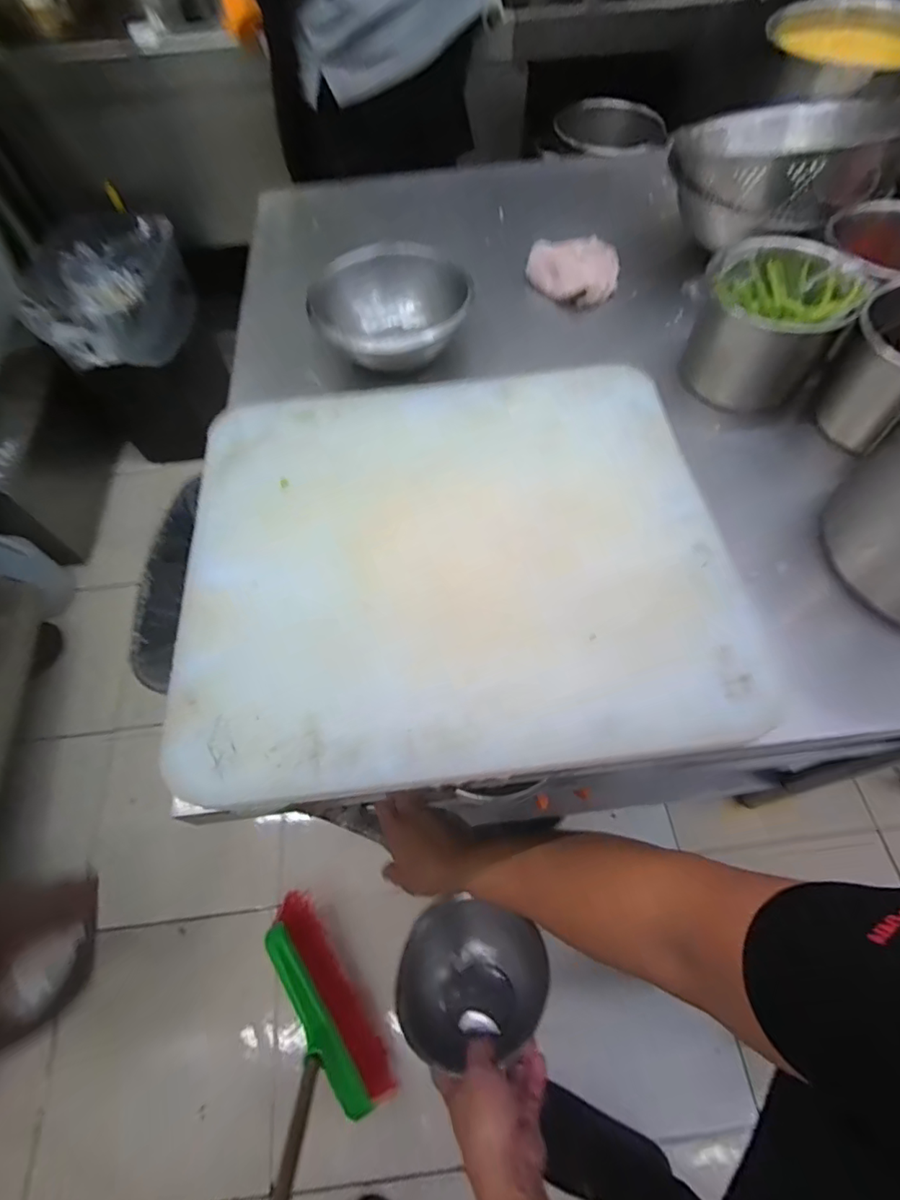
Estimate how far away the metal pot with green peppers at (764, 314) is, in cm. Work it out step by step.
Endpoints: (818, 242), (713, 408)
Actual size ≈ 17.1 cm
Size in pixels = √((818 − 713)² + (408 − 242)²) = 196 px
Focal length ≈ 520 px
Distance = focal length × actual size ÷ size in pixels = 520 × 17.1 ÷ 196 = 45.4 cm
